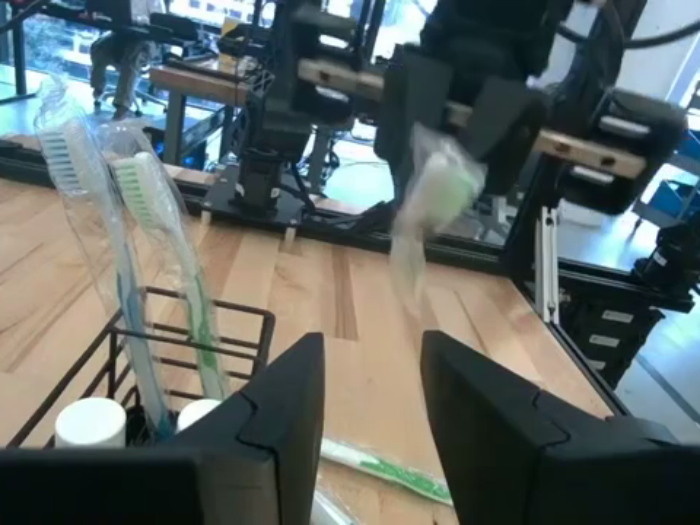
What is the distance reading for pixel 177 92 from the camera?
5.698 feet

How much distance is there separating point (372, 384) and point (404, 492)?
9.9 centimetres

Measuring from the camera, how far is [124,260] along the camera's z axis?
20.0cm

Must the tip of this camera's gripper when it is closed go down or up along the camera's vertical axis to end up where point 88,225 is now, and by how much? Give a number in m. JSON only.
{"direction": "up", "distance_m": 0.035}

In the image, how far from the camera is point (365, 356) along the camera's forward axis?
0.410 meters

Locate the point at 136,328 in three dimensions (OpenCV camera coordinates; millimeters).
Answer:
(-98, 31, 213)

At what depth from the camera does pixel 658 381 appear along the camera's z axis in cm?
213.2

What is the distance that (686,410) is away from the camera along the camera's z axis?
1964 mm

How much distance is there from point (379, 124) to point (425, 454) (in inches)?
8.74

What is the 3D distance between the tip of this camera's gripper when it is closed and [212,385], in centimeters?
14.5

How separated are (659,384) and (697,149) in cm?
250.2

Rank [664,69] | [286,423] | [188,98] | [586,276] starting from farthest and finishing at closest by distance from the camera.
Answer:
[664,69], [188,98], [586,276], [286,423]

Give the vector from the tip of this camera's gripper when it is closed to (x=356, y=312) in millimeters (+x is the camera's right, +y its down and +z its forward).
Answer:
(-1, 30, 365)

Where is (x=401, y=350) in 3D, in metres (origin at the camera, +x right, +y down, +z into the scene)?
(0.047, 0.080, 0.431)

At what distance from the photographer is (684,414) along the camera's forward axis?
1939 mm

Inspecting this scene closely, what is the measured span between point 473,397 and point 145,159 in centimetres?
14.3

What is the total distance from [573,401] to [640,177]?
26.6 cm

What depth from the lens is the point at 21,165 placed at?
22.19 inches

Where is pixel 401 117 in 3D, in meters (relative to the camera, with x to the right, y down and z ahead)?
(0.023, -0.065, 0.214)

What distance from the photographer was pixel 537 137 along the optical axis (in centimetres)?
20.8

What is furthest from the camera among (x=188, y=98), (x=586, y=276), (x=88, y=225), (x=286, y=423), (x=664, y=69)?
(x=664, y=69)

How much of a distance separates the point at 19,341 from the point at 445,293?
1.381 ft

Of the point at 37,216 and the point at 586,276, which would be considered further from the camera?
the point at 586,276

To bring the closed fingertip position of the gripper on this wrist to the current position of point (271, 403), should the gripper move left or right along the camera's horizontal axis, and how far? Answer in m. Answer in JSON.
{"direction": "left", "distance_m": 0.018}

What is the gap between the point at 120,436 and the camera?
0.160 meters

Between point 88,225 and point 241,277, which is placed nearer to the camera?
point 88,225

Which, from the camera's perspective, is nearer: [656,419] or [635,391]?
[656,419]
